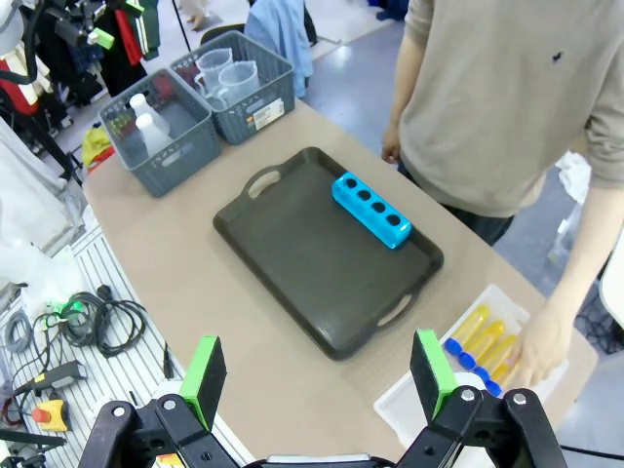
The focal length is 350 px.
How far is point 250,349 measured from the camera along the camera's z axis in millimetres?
612

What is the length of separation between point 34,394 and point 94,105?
2.55m

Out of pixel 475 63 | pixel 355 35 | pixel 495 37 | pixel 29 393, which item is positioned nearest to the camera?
pixel 495 37

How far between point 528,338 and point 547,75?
39.8 centimetres

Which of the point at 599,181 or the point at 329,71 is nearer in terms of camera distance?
the point at 599,181

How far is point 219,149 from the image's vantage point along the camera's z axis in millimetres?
812

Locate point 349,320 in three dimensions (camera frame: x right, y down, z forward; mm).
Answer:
(66, 142, 617)

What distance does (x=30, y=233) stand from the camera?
5.042 feet

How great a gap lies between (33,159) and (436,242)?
7.507 feet

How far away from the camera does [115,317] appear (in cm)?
79.9

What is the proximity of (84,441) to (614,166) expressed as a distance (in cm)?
123.7

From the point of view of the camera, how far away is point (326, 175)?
76.4cm

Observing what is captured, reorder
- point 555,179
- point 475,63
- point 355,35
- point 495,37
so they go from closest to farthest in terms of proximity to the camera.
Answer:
1. point 495,37
2. point 475,63
3. point 555,179
4. point 355,35

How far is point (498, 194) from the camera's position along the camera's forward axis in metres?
0.66

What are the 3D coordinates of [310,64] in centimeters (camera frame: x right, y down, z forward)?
(-1.2, -105.9, 196.2)

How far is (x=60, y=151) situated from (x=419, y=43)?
220.5 centimetres

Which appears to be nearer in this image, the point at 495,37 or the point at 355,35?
the point at 495,37

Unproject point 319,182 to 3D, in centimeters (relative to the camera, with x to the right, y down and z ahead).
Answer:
(1.5, -12.4, 75.7)

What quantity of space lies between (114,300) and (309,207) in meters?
0.55

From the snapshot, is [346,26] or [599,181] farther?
[346,26]

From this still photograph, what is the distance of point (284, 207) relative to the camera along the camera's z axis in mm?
736

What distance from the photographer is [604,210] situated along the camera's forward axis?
42.6cm

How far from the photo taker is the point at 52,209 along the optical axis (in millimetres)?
1631
